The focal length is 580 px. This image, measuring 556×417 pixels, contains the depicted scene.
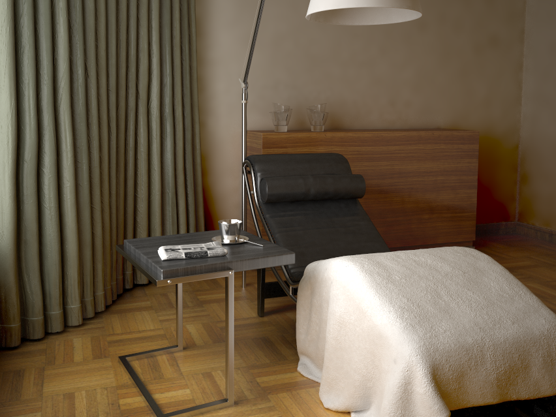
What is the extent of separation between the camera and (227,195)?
4.07 metres

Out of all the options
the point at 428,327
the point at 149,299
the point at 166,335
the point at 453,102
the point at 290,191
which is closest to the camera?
the point at 428,327

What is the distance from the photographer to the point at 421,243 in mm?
4171

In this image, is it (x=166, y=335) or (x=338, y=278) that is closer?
(x=338, y=278)

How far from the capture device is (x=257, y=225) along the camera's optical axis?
9.96ft

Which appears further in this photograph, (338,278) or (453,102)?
(453,102)

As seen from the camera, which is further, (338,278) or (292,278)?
(292,278)

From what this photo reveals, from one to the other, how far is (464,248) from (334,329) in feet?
2.08

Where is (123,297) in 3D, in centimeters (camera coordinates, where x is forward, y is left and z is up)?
(324, 86, -50)

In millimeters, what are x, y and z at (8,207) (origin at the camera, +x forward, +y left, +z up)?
(2424, 1144, 6)

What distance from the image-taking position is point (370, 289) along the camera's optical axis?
194 cm

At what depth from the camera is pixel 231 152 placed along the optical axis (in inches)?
158

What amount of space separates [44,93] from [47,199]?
0.48 metres

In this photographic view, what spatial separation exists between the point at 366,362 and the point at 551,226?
3.33m

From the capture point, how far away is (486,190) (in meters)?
4.85

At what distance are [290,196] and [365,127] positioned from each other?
165 centimetres

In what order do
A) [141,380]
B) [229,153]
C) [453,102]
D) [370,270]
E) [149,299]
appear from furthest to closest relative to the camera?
[453,102] > [229,153] > [149,299] > [141,380] > [370,270]

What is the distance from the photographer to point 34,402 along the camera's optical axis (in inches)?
83.1

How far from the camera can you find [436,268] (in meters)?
2.08

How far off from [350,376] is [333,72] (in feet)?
8.80

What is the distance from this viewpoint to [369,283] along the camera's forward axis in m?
1.96

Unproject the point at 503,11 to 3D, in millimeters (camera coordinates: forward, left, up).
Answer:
(4634, -1840, 1606)

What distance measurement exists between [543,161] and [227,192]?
8.49 feet
